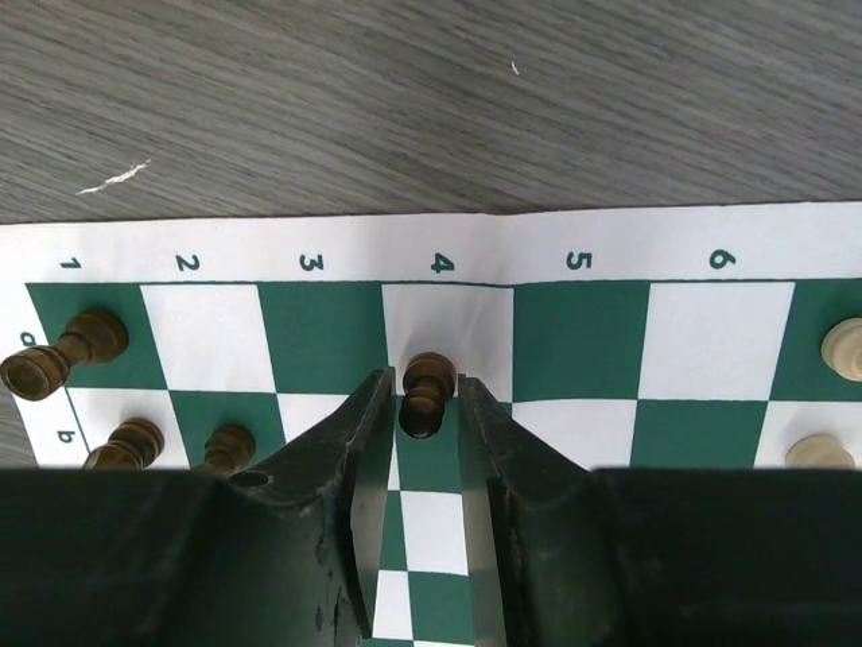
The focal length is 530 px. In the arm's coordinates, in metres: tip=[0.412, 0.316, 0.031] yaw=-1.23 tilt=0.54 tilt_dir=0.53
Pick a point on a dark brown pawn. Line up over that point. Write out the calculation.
Dark brown pawn: pixel (428, 376)
Going straight down, the gripper lands at: (423, 386)
Error right in the image ≈ 0.002 m
Error up in the image ≈ 0.002 m
Image right, in the arm's axes = (cos(yaw), sin(yaw)) = (cos(-1.23), sin(-1.23)) = (0.334, -0.942)
Image up, in the arm's axes = (-sin(yaw), cos(yaw)) = (0.942, 0.334)
Move = error right · image right + error up · image up = 0.002 · (0.334, -0.942) + 0.002 · (0.942, 0.334) = (0.003, -0.001) m
New position = tip + move = (0.412, 0.316) + (0.003, -0.001) = (0.415, 0.315) m
Distance to move = √(0.003² + (-0.001)²) = 0.003 m
Lined up before the move (within 0.02 m)? 0.003 < 0.02, so yes
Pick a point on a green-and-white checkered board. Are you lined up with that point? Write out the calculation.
Green-and-white checkered board: pixel (641, 336)
Going straight down, the gripper lands at: (423, 386)
Error right in the image ≈ 0.060 m
Error up in the image ≈ 0.015 m
Image right, in the arm's axes = (cos(yaw), sin(yaw)) = (cos(-1.23), sin(-1.23)) = (0.334, -0.942)
Image up, in the arm's axes = (-sin(yaw), cos(yaw)) = (0.942, 0.334)
Move = error right · image right + error up · image up = 0.060 · (0.334, -0.942) + 0.015 · (0.942, 0.334) = (0.034, -0.052) m
New position = tip + move = (0.412, 0.316) + (0.034, -0.052) = (0.446, 0.264) m
Distance to move = √(0.034² + (-0.052)²) = 0.062 m
Lined up (within 0.02 m)? 0.062 ≥ 0.02, so no
